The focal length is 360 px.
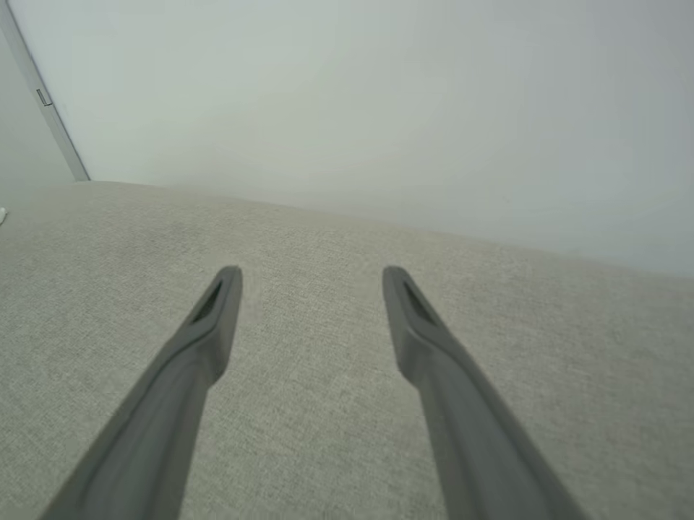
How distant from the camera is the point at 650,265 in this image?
44.1 centimetres

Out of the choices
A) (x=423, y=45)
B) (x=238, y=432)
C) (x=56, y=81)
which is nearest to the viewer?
(x=238, y=432)

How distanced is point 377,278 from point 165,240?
214mm

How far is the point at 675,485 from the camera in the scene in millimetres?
155

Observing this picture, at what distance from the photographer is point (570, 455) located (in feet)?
0.55

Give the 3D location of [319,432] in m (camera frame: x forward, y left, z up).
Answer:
(0.174, 0.014, -0.085)

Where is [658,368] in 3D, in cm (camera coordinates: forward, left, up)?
(20.6, -17.0, -6.0)

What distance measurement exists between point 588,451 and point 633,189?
0.35 meters

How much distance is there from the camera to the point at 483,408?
6.9 centimetres

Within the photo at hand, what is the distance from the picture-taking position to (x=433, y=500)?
0.493ft

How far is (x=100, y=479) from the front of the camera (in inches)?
1.92

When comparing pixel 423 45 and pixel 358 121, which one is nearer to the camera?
pixel 423 45

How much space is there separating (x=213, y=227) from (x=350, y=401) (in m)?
0.24

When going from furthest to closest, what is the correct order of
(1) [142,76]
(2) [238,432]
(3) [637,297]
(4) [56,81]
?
1. (4) [56,81]
2. (1) [142,76]
3. (3) [637,297]
4. (2) [238,432]

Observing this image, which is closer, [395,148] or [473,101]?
[473,101]

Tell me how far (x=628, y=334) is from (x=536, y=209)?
260 mm

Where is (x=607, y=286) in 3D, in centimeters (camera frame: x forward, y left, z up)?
(27.0, -18.6, -1.9)

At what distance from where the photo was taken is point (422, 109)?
1.455ft

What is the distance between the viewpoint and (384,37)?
41.6cm

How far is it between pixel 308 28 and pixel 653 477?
516mm

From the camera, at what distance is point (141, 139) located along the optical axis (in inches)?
26.75

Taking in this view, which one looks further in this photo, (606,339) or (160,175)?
(160,175)

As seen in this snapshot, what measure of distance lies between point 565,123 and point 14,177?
3.426ft
